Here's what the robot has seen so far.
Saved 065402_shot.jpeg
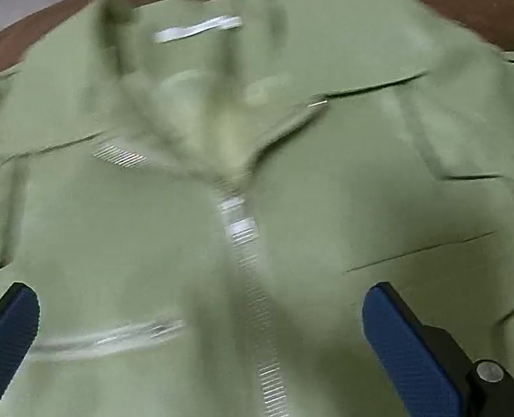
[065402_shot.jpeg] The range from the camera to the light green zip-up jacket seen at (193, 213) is 21.5 centimeters.
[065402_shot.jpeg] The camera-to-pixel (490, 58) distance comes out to 26.7 centimeters.
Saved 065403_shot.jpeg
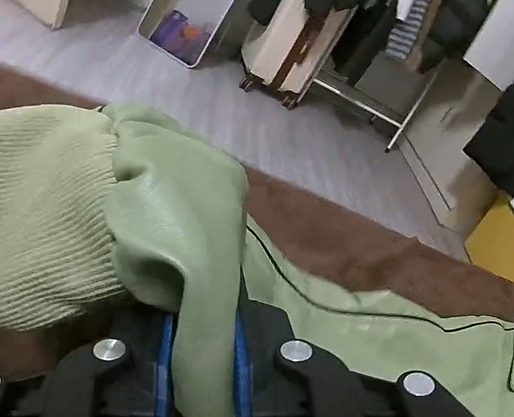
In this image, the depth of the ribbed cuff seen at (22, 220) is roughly 8.8 centimeters.
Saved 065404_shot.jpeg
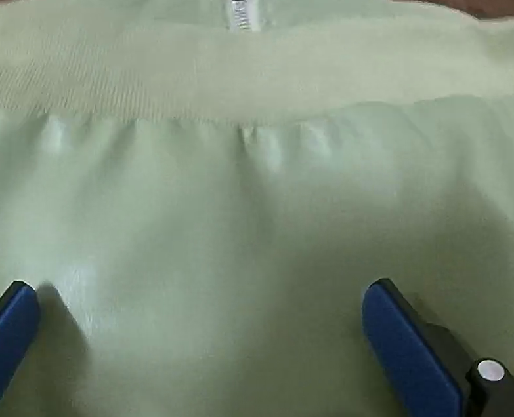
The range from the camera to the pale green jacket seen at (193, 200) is 13.3 centimeters.
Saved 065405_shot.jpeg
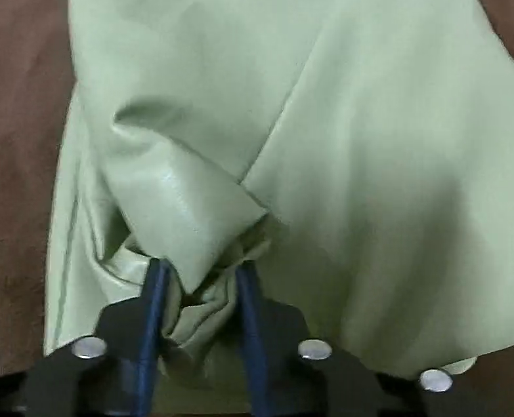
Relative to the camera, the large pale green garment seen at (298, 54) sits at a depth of 15.3 centimeters.
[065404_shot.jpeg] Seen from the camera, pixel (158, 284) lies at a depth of 11.5 centimeters.
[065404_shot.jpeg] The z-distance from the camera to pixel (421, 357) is 8.3 centimeters.
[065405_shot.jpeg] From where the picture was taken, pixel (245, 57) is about 14.7 centimeters away.
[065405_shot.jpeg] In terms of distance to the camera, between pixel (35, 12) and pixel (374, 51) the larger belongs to pixel (35, 12).
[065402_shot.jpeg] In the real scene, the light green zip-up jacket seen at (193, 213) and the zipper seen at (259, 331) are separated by 7.2 centimeters, point to point.
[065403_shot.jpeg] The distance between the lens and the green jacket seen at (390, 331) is 26.2 centimeters.
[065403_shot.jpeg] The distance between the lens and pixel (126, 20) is 159.9 centimeters.
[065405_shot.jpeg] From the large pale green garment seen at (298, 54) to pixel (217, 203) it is 8.0 centimeters.
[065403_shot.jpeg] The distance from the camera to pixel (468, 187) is 159.0 centimeters.
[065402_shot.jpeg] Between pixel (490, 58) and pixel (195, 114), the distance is 23.6 centimeters.
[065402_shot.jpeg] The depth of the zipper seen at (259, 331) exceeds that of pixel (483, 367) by 11.6 centimeters.
